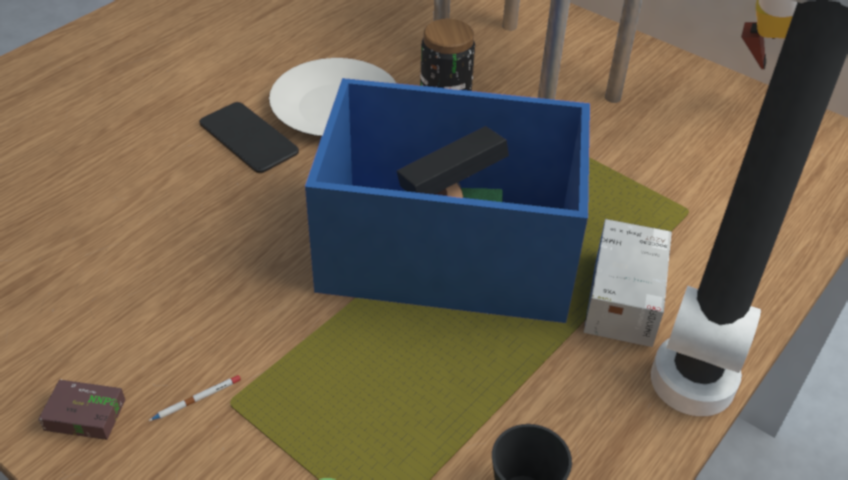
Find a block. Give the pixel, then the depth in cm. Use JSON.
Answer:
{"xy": [453, 162], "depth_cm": 106.5}

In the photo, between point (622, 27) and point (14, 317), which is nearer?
point (14, 317)

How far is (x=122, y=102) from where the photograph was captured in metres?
1.367

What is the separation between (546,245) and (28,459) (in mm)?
579

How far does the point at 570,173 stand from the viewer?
116.5cm

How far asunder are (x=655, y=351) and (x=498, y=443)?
27.1 cm

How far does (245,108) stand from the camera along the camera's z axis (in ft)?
4.431

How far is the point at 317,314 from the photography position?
3.576 ft

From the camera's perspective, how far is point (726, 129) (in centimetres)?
135.8

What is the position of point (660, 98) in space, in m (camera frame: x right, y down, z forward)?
(0.358, -0.214, 1.408)

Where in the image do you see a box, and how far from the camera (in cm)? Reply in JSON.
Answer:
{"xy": [629, 283], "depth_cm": 104.9}

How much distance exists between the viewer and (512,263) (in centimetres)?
102.8

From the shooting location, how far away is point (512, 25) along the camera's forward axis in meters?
1.522

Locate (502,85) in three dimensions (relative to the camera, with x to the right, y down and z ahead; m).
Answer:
(0.120, -0.236, 1.421)

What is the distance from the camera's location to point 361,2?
62.18 inches

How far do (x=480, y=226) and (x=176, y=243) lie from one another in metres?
0.409

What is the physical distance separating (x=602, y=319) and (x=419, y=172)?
0.874 ft

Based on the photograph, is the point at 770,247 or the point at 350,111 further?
the point at 350,111

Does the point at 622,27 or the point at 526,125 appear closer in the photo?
the point at 526,125
